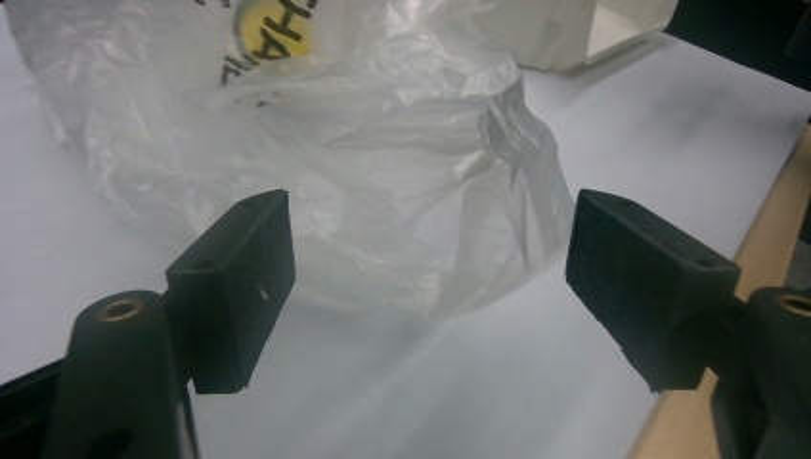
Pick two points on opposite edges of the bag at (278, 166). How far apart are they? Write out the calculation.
Physical size ≈ 28.6 cm
Edge pixels: (85, 166), (559, 166)
Size in pixels = 559 − 85 = 474 px
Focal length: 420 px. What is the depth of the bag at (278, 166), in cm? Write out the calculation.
Distance = focal length × physical size ÷ size in pixels = 420 × 28.6 ÷ 474 = 25.3 cm
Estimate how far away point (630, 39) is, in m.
0.473
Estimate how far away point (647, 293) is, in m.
0.079
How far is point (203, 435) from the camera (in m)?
0.152
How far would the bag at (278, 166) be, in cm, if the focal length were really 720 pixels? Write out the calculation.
Distance = focal length × physical size ÷ size in pixels = 720 × 28.6 ÷ 474 = 43.4 cm
